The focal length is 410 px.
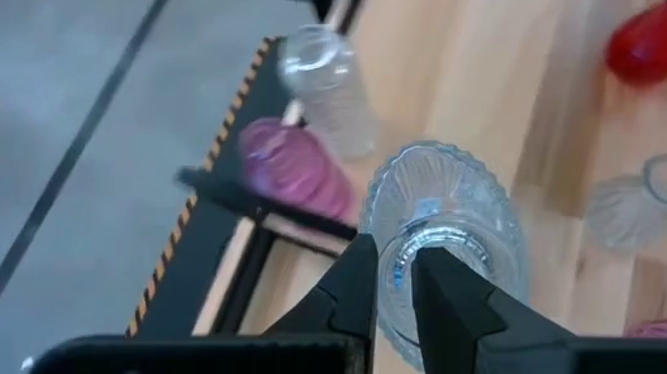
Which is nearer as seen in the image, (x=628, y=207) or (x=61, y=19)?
(x=628, y=207)

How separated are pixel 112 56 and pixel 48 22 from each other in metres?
0.468

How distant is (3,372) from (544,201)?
1.733 meters

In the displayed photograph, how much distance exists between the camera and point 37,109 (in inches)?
70.63

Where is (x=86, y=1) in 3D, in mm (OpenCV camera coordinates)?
(-1147, -865, 1965)

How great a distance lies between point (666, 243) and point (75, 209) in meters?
1.741

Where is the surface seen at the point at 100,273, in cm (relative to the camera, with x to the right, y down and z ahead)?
(-78.8, 29.5, 144.0)

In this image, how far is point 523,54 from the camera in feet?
1.231

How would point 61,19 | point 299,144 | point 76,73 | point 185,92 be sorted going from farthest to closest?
point 61,19
point 76,73
point 185,92
point 299,144

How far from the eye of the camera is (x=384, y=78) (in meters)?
0.401

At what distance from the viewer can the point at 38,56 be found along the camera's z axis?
1911mm

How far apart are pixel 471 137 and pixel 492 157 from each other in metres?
0.027

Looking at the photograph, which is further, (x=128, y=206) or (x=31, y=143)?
(x=31, y=143)

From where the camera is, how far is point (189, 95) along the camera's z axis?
5.333ft

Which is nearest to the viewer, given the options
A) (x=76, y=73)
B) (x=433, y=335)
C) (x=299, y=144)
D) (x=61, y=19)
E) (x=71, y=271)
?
(x=433, y=335)

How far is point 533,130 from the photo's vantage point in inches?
15.52

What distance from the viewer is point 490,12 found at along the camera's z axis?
1.310 feet

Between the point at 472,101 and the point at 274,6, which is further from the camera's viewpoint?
the point at 274,6

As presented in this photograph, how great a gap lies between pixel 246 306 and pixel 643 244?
0.364 metres

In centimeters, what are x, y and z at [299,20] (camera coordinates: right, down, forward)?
(-13.3, -65.9, 162.7)

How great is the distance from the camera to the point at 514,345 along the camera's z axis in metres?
0.054

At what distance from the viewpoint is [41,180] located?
1.649 m

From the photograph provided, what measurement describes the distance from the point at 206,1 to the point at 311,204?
5.791 feet
